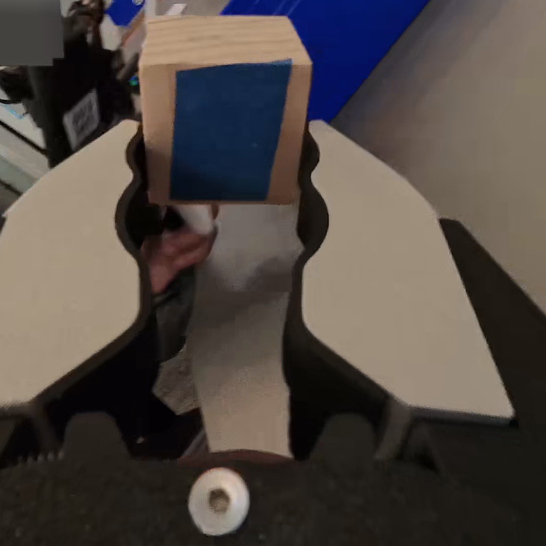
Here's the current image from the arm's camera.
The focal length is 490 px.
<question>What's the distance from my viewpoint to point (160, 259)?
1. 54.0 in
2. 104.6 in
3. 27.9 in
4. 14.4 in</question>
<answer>4. 14.4 in</answer>
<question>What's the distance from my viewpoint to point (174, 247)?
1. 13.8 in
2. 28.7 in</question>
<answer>1. 13.8 in</answer>
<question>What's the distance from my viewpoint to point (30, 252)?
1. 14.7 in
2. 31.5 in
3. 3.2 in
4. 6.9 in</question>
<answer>3. 3.2 in</answer>
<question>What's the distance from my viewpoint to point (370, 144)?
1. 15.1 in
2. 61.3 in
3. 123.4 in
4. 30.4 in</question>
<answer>1. 15.1 in</answer>
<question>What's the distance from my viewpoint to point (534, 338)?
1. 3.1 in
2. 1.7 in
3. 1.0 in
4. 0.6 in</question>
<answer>1. 3.1 in</answer>
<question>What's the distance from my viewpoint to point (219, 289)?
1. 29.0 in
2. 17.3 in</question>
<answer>2. 17.3 in</answer>
